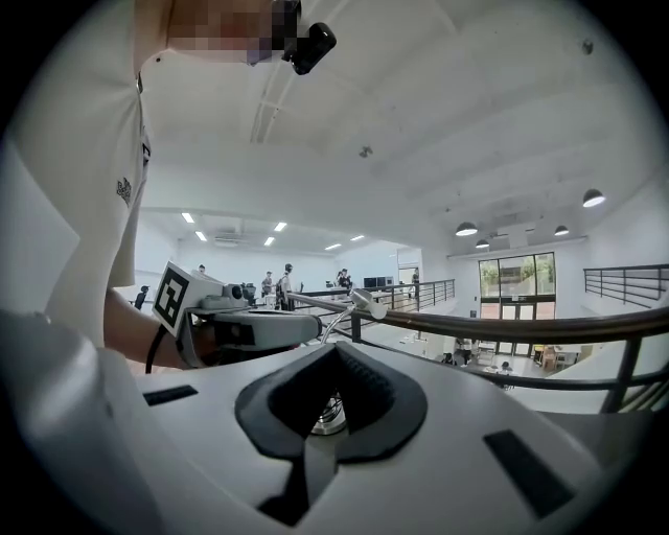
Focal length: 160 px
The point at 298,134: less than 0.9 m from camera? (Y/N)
N
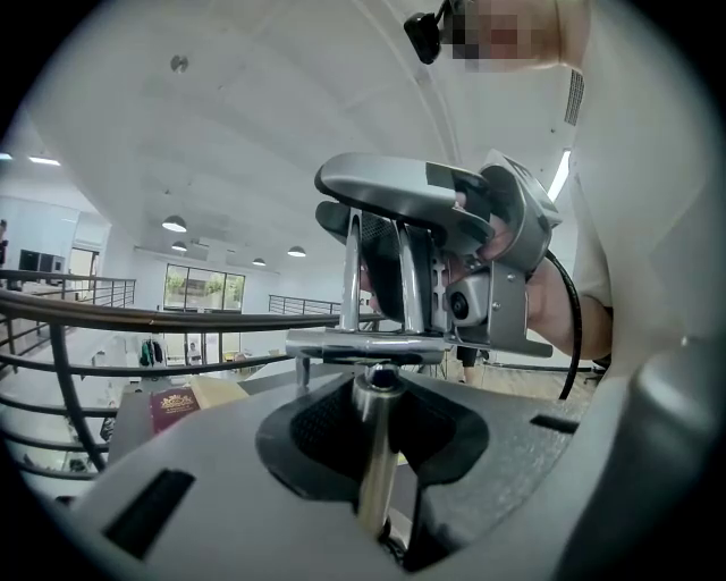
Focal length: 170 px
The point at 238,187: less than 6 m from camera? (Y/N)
Y
